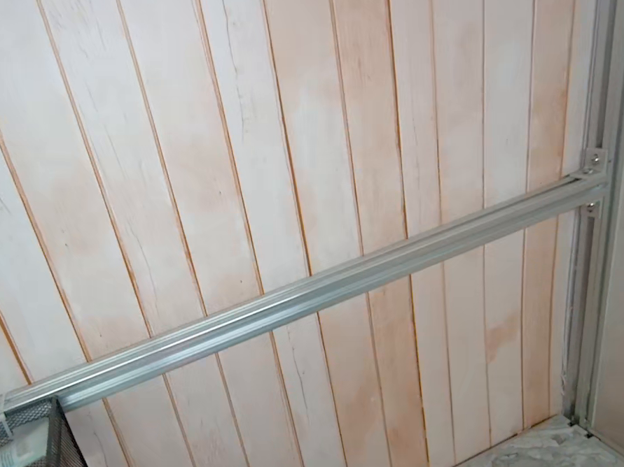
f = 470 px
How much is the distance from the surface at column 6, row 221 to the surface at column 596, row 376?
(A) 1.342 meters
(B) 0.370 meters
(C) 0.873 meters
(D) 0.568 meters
C
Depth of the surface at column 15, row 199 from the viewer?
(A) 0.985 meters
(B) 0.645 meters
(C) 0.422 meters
C
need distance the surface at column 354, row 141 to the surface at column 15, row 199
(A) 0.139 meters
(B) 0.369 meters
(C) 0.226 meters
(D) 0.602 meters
B
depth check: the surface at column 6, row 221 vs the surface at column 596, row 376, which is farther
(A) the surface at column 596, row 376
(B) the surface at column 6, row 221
A
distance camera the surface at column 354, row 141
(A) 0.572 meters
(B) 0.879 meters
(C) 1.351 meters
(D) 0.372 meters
A
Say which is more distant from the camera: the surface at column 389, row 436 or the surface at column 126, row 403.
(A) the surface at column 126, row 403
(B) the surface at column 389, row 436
B
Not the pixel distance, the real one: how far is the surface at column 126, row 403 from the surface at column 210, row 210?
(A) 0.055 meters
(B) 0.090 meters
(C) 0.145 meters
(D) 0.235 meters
D
